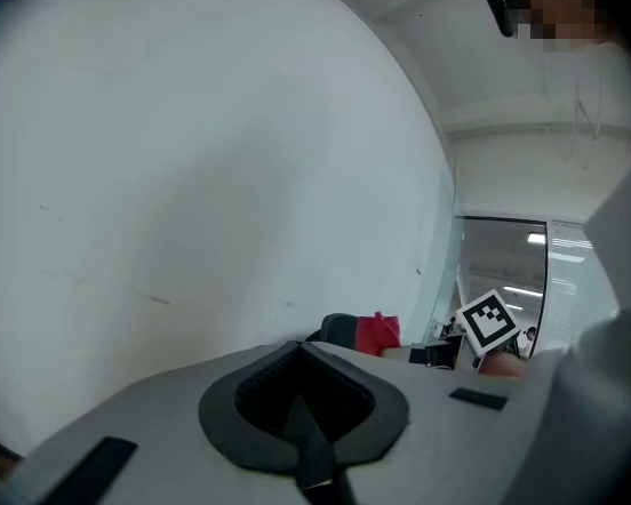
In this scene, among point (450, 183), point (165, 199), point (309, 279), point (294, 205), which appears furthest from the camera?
point (450, 183)

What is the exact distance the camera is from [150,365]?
0.682ft

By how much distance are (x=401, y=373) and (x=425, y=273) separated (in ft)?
3.758

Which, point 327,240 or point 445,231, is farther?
point 445,231

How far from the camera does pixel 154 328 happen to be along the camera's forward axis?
22.1cm

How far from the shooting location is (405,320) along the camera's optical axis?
89.0 centimetres

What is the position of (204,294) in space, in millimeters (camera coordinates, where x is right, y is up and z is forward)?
(-209, -79, 281)

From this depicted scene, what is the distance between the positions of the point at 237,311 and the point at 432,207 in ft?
4.012

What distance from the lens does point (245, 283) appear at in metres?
0.332

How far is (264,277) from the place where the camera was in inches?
14.14

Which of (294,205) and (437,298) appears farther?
(437,298)

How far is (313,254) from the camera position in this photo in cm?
43.8

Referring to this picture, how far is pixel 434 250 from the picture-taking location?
1085 millimetres

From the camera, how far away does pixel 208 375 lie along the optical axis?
0.059m

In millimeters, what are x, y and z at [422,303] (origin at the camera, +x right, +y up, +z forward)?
(708, -328, 1030)

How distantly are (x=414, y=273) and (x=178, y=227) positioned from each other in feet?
3.342

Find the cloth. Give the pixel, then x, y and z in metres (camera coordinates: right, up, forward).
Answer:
[377,334], at (0.097, -0.124, 0.243)

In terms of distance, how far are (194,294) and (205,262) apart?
64mm
